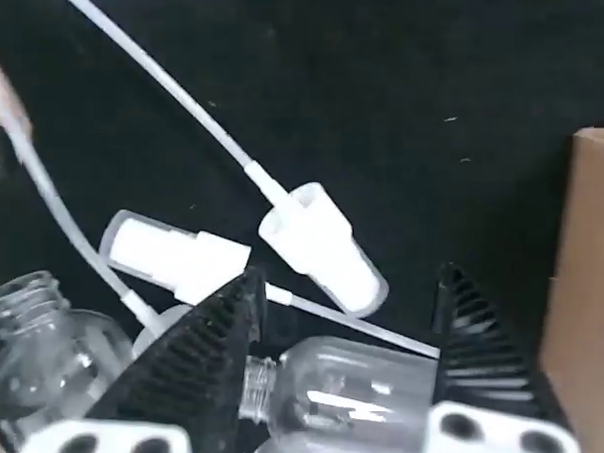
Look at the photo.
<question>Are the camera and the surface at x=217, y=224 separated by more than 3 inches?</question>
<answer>Yep</answer>
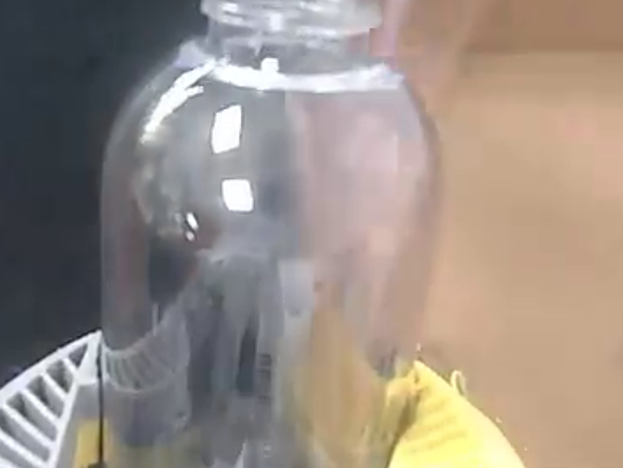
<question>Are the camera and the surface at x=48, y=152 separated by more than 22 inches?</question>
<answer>Nope</answer>
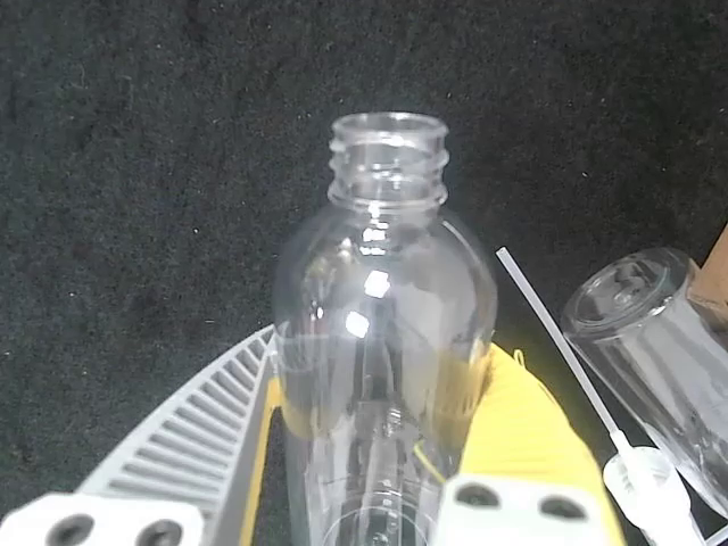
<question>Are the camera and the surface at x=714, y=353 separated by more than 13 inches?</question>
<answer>Nope</answer>
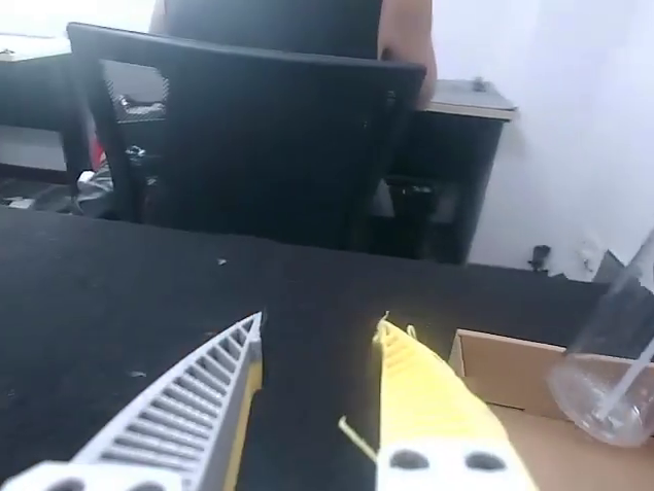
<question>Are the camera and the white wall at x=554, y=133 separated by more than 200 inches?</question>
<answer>Nope</answer>
